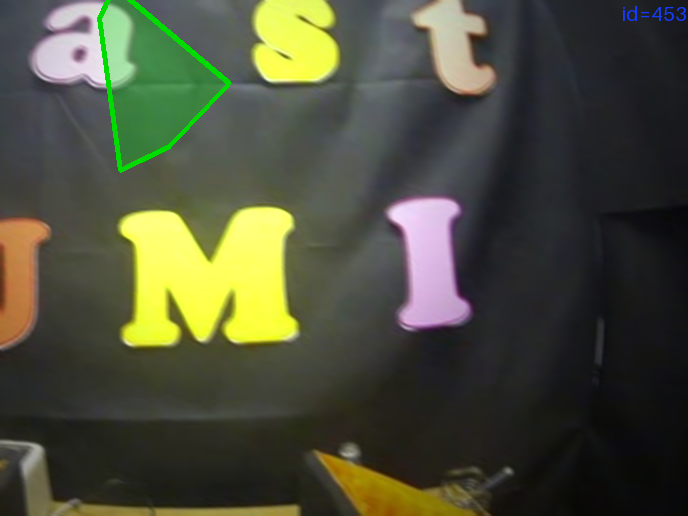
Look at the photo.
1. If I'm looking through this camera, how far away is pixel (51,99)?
88.4 cm
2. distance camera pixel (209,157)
97.5 cm
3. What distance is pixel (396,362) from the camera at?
106.9 cm
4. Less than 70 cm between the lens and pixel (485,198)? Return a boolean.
false
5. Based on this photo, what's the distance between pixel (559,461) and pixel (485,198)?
67.2 cm
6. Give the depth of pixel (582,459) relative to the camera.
106.8 cm
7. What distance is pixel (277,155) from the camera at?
101.9 cm
